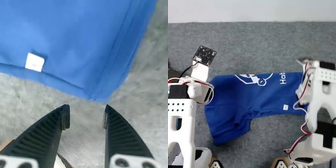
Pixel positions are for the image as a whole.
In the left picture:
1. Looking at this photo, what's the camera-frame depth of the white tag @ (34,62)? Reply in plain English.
The white tag @ (34,62) has a depth from the camera of 15.6 cm.
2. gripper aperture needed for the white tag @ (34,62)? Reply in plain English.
The width across the white tag @ (34,62) works out to 1.7 cm.
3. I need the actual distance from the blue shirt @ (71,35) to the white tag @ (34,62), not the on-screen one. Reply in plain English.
From the blue shirt @ (71,35) to the white tag @ (34,62) it is 4.7 cm.
